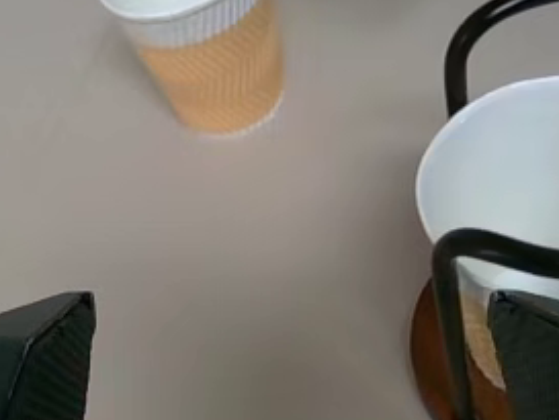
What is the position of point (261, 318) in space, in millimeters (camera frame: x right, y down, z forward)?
(-8, 45, 334)

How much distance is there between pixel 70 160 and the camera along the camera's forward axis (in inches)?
16.48

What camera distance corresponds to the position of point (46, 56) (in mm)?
477

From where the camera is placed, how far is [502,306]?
107mm

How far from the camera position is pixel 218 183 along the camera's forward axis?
1.261 feet

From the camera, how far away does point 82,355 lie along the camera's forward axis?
97 mm

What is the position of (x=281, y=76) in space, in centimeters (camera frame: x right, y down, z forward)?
(0.0, -6.6, 40.7)

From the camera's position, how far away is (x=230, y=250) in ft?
1.18

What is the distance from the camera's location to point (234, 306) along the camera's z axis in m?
0.34

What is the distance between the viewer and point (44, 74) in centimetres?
46.7

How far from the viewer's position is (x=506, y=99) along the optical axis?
23.9 cm

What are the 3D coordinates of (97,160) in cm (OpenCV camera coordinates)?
(-9.4, -2.5, 41.3)
